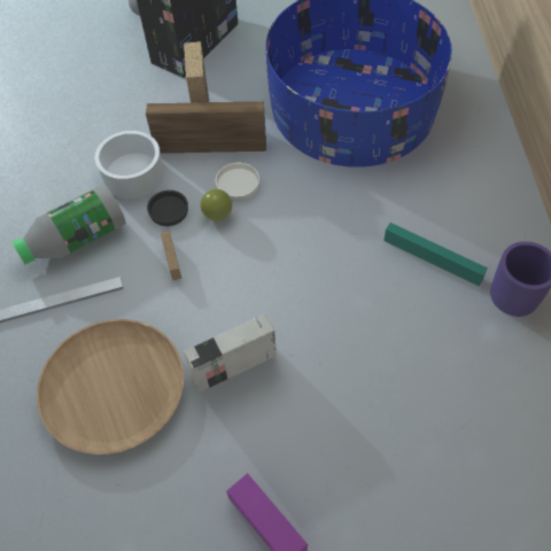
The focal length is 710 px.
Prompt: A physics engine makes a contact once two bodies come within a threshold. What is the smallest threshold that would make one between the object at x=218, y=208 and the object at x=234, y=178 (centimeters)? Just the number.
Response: 0.7

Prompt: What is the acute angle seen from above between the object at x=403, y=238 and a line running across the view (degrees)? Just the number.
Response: 32

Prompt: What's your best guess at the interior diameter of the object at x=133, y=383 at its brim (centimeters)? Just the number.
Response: 14.9

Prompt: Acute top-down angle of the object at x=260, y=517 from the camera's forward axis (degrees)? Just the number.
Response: 37

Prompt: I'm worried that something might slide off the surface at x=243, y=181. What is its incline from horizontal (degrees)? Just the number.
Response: 0

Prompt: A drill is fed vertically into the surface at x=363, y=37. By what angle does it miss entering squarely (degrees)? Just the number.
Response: 86

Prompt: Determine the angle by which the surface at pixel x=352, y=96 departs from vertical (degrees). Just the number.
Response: 90

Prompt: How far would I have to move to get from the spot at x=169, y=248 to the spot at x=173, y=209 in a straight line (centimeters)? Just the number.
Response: 7.6

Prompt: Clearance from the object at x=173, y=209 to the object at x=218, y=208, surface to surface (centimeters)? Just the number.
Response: 1.8

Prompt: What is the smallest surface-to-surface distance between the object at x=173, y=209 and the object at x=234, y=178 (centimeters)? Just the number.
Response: 4.1

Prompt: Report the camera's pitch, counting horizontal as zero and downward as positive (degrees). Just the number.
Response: 58

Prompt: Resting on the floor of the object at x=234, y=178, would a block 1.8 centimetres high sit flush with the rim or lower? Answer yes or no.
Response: No

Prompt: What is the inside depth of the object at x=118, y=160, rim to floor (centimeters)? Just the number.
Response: 3.6

